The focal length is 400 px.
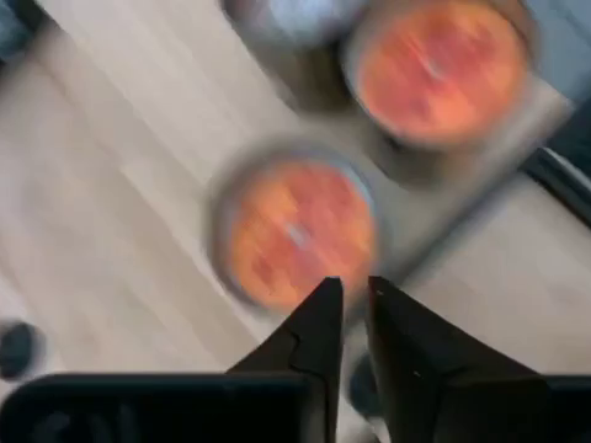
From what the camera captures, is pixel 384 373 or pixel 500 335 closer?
pixel 384 373

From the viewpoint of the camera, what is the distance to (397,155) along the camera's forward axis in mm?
195

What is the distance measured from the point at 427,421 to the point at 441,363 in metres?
0.010

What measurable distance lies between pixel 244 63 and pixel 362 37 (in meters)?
0.132

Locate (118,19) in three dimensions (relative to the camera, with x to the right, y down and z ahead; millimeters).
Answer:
(-136, -156, 311)

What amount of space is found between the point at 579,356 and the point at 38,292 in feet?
1.867

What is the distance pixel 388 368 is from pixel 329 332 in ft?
0.066

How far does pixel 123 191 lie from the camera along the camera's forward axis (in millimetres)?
466

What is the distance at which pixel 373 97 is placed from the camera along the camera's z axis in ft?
0.537

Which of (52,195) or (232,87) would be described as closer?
(232,87)

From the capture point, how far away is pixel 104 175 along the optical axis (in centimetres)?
47.6

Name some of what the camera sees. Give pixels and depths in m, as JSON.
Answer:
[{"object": "orange jars", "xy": [299, 234], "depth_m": 0.171}]

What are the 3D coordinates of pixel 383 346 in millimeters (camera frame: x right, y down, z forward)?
(19, 27, 84)

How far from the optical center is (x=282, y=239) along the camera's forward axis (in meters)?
0.172

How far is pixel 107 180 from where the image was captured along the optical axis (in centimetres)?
47.3

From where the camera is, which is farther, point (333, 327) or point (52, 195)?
point (52, 195)

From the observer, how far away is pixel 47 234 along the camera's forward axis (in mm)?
487

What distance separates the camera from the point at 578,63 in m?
0.353
